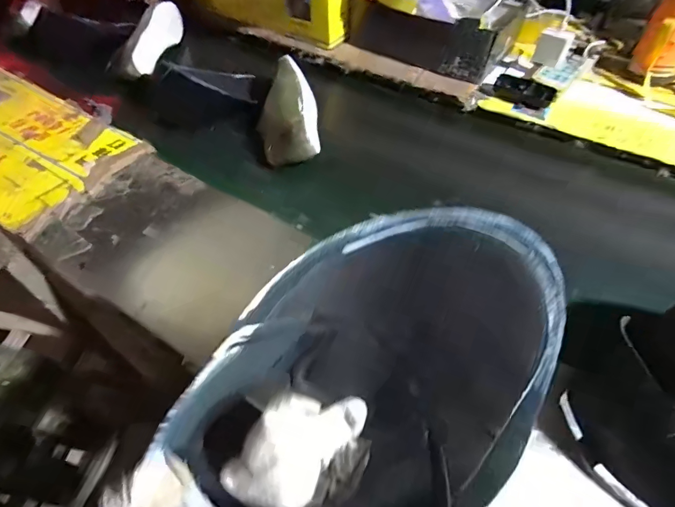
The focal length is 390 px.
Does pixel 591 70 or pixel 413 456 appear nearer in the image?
pixel 413 456

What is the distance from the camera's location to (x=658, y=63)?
2.408 ft

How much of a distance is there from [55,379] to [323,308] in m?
0.58

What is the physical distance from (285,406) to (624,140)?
2.397 feet

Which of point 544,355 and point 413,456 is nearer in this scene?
point 544,355

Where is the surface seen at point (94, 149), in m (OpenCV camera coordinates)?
(-0.390, -0.167, 0.619)

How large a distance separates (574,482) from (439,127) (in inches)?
24.73

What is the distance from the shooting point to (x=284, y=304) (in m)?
0.23

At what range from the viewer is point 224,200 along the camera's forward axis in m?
0.76

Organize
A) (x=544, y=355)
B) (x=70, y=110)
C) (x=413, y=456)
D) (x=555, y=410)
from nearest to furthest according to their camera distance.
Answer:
(x=544, y=355) → (x=413, y=456) → (x=555, y=410) → (x=70, y=110)

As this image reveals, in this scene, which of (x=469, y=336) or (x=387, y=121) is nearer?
(x=469, y=336)

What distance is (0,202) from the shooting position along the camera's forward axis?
536 millimetres

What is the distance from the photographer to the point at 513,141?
2.307ft

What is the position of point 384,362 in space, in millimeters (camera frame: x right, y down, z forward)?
(34, 78, 278)

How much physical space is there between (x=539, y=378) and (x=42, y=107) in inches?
33.79

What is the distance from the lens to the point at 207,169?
0.74 meters

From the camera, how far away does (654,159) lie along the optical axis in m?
0.64

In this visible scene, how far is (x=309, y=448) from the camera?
29.2 centimetres

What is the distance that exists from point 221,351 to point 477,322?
163mm

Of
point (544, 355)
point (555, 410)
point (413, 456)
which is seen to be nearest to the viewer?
point (544, 355)

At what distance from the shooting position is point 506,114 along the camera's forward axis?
73.2 cm

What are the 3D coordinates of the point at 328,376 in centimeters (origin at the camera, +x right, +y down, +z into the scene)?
(-0.7, 9.0, 28.4)

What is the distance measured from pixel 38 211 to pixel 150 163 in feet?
0.54
